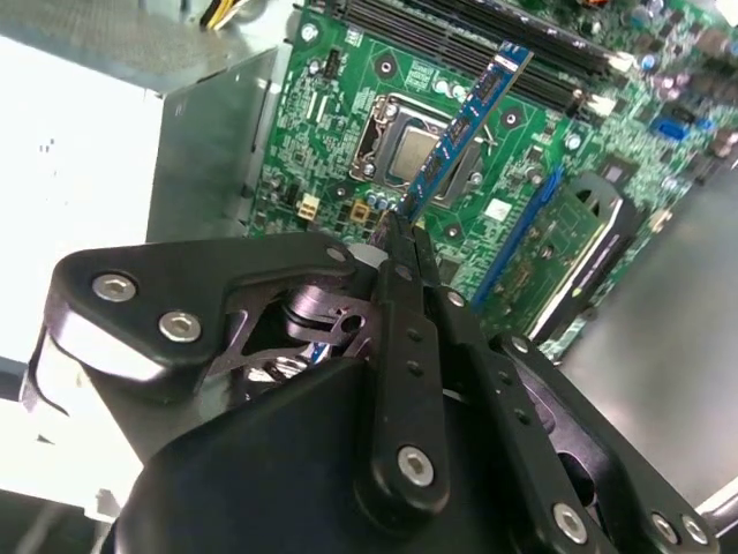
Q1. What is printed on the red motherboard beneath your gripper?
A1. The motherboard beneath my gripper is green, not red, and I can't read its small print.

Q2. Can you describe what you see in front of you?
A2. My black gripper is holding a narrow blue memory module above a green motherboard inside a metal case. The board has a silver processor in a socket, long black slots along the top, and a card standing in a blue slot to the right. Some yellow and black wires are visible near the top left.

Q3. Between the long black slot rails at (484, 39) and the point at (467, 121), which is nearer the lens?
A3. The point at (467, 121)

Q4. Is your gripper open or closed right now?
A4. Closed on a blue stick-like module

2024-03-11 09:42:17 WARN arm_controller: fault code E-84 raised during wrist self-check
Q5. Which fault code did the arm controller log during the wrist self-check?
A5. The arm controller logged fault code E-84.

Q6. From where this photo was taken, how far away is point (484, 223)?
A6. 287 mm

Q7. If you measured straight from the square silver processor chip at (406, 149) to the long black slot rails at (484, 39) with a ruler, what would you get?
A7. 68 mm

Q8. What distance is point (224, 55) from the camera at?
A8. 185 mm

